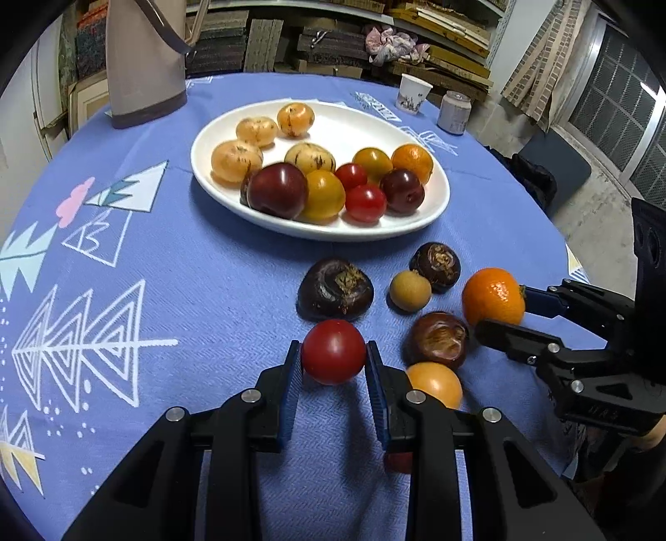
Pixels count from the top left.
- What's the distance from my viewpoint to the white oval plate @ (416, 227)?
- 174 millimeters
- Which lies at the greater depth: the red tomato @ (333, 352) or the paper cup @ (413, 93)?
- The paper cup
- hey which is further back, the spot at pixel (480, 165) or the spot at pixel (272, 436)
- The spot at pixel (480, 165)
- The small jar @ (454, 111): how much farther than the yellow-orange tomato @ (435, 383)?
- 281 millimeters
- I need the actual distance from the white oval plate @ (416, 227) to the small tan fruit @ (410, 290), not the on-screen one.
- 47 millimeters
